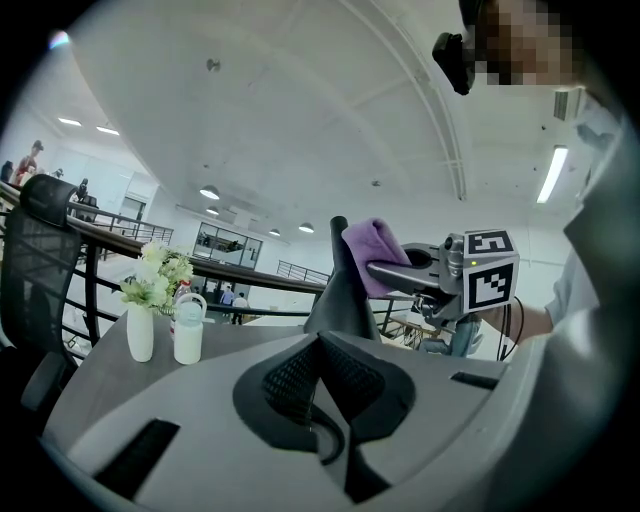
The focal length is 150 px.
Q: Where along the depth axis is the spot at (394, 183), counting from the camera (m)?
A: Approximately 3.19 meters
Q: Where along the depth axis is the cloth at (376, 252), counting from the camera (m)?
A: Approximately 0.20 meters
Q: Where along the depth axis is the spot at (292, 187), counting from the camera (m)?
A: Approximately 4.20 meters
Q: Where along the depth axis is the spot at (333, 139), counting from the camera (m)?
A: Approximately 2.43 meters
Q: Where along the depth axis is the spot at (312, 194), counting from the camera (m)?
A: Approximately 4.38 meters
